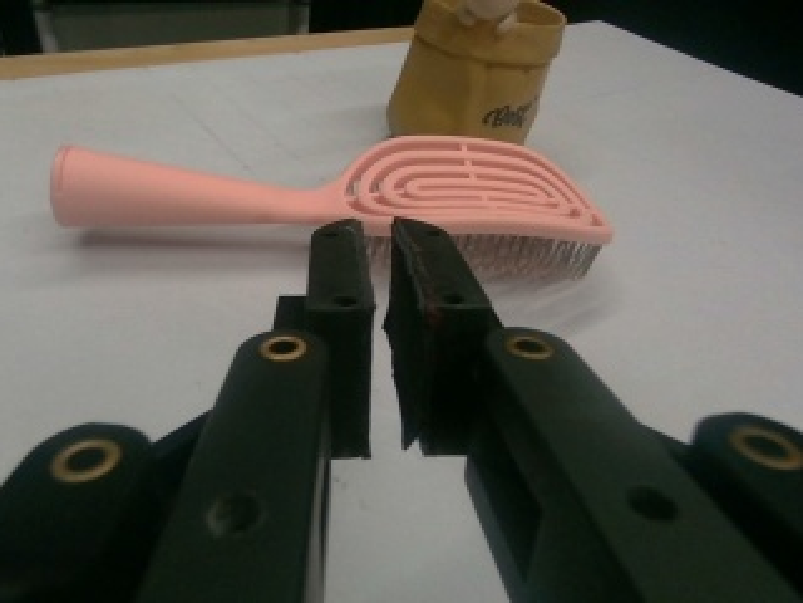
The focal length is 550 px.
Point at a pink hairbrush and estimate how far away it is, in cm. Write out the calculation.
Location: (473, 184)
Edge pixels: (57, 157), (603, 219)
Apparent span = sqrt((603 - 57)^2 + (219 - 157)^2) = 550 px
Actual span: about 21.3 cm
Distance = focal length * actual span / apparent span = 550 * 21.3 / 550 = 21.3 cm
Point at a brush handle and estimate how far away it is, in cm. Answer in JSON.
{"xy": [111, 189], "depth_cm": 20.1}
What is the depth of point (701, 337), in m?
0.222
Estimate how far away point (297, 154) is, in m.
0.299
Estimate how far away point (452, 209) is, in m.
0.206
